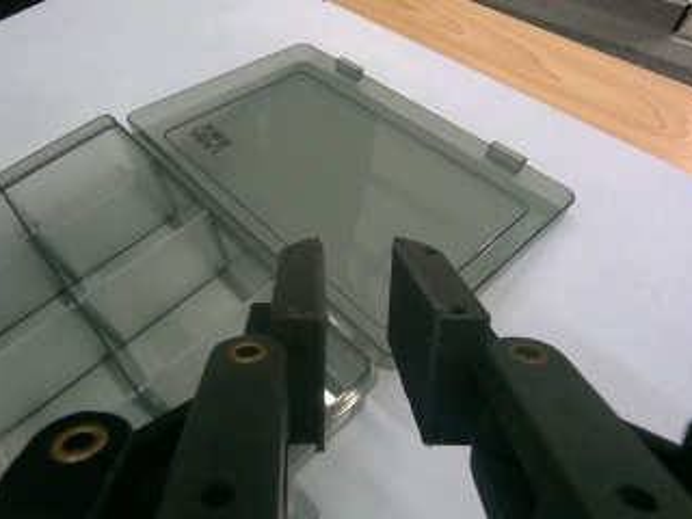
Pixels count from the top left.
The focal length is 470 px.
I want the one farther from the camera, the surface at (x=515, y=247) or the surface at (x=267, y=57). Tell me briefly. The surface at (x=267, y=57), I'd say.
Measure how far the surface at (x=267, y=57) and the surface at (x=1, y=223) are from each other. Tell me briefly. About 0.200 m.
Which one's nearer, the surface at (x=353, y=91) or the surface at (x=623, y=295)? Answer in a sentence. I'd say the surface at (x=623, y=295).
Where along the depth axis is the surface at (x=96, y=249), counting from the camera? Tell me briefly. Approximately 0.224 m.
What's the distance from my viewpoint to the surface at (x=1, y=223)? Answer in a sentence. The surface at (x=1, y=223) sits about 0.220 m away.
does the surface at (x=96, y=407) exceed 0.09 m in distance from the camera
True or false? true
